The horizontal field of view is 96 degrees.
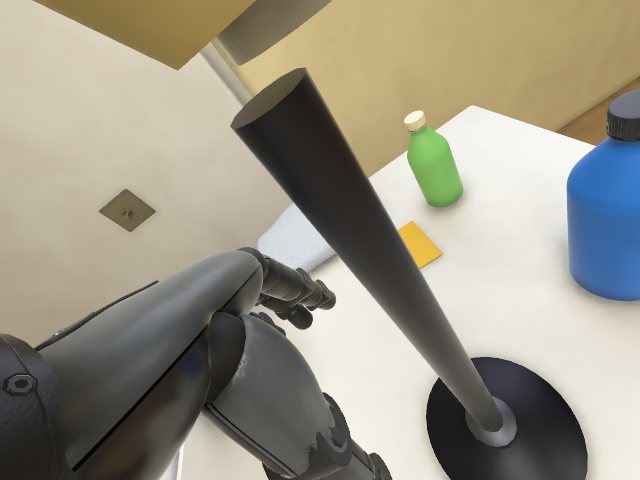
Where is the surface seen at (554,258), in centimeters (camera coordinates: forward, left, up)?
(48.0, -38.7, -3.1)

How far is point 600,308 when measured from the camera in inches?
16.09

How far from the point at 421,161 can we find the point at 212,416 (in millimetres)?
600

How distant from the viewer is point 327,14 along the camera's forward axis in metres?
1.106

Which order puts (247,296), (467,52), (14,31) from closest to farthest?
1. (247,296)
2. (14,31)
3. (467,52)

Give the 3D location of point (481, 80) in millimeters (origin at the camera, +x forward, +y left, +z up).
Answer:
(1403, -779, 769)

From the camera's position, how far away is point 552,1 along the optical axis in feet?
4.176

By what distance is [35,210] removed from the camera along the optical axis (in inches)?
47.01

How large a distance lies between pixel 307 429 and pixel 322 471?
0.050 feet

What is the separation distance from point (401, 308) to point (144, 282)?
1688 millimetres

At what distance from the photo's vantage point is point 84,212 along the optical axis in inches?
49.04

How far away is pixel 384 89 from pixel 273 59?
19.93 inches

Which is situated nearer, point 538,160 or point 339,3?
point 538,160

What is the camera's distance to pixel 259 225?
4.897 ft

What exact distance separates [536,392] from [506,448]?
0.264 feet

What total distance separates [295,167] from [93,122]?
134.0 centimetres

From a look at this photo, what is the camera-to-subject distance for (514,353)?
0.431 metres

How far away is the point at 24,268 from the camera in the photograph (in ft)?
4.348

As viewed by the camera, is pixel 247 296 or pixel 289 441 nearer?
pixel 289 441

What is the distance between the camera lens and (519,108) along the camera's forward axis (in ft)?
5.059

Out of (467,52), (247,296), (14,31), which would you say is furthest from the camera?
(467,52)

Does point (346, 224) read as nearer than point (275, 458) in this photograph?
No

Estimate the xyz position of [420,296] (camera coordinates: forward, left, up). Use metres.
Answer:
(0.151, -0.052, -0.029)
